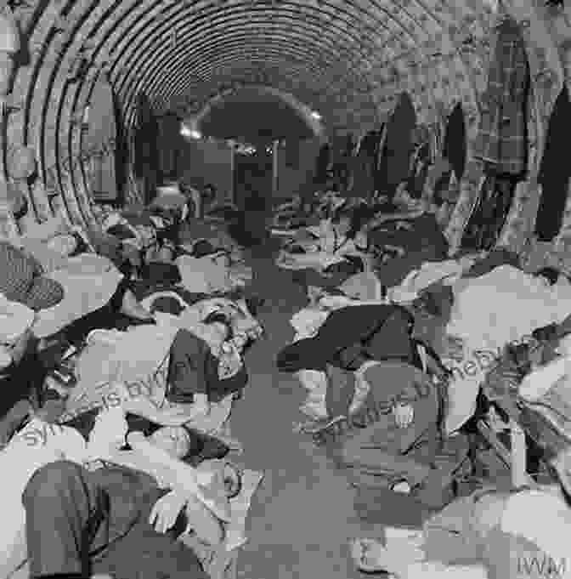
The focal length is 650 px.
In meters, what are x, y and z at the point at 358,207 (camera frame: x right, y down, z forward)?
(1.31, -1.46, 11.52)

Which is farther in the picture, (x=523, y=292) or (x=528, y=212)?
(x=528, y=212)

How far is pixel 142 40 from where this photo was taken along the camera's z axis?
9.89m

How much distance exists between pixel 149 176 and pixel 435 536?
10.5 metres

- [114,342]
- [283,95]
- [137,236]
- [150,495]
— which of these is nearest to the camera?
[150,495]

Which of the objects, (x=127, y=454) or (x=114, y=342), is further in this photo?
(x=114, y=342)

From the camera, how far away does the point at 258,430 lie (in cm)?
515

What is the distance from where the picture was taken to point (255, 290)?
9.02m

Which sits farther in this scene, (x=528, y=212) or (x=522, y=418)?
(x=528, y=212)

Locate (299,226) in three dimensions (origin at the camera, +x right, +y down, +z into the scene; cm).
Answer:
(30, -134, 1382)

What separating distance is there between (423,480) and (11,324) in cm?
307

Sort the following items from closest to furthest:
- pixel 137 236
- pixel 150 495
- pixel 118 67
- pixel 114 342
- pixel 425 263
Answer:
pixel 150 495, pixel 114 342, pixel 425 263, pixel 137 236, pixel 118 67

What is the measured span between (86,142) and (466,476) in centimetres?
773

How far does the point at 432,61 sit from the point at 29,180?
5.68 metres

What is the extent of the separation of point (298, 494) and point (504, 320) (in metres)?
1.96

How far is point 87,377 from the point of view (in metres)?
4.77

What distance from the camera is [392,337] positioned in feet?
17.1

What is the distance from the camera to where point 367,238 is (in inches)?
378

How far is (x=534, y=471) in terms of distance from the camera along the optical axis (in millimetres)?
4082

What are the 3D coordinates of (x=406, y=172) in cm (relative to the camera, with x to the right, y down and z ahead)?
(202, -196, 1083)

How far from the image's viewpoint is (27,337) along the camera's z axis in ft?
15.4

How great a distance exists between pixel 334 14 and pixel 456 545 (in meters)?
8.60

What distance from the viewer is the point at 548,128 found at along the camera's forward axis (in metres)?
6.07
